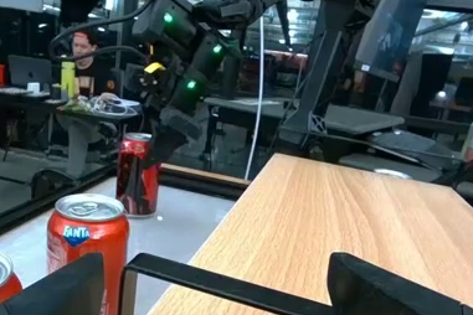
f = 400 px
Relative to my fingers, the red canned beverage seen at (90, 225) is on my left.
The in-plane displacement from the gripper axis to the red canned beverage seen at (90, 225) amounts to 7.5 cm left and 6.4 cm down.
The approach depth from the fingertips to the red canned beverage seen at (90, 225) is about 17.5 cm.
